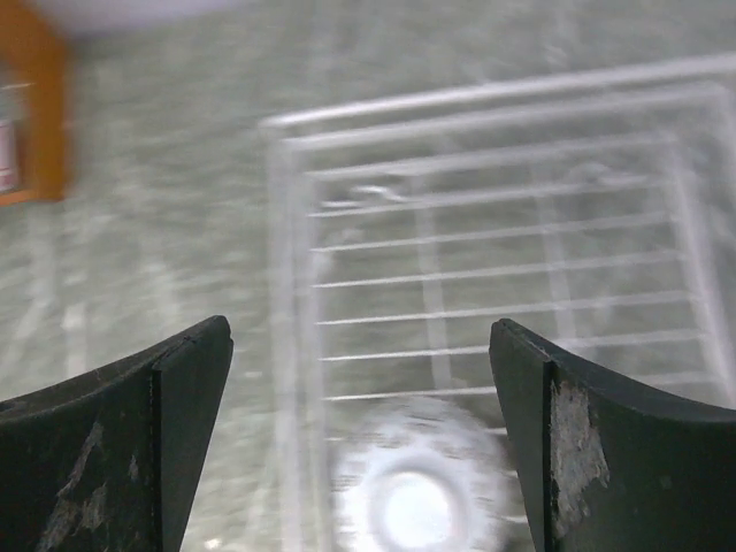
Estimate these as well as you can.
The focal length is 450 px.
Q: Estimate the true distance between pixel column 189, row 211 and pixel column 100, row 266. In millimeters, please. Number only.
A: 96
Q: Estimate the true distance between pixel column 155, row 504 and pixel column 300, row 472. In millimeters, please. Number only.
A: 273
Q: Estimate the true distance between pixel column 435, row 435 and pixel column 570, row 398. In millimeters, please. Number only.
A: 177
Q: Estimate the camera's range to pixel column 435, row 435. In millimeters, please. Number only.
A: 256
Q: How far from the camera would you say pixel column 189, row 211 is, in millimeters? Number only.
A: 404
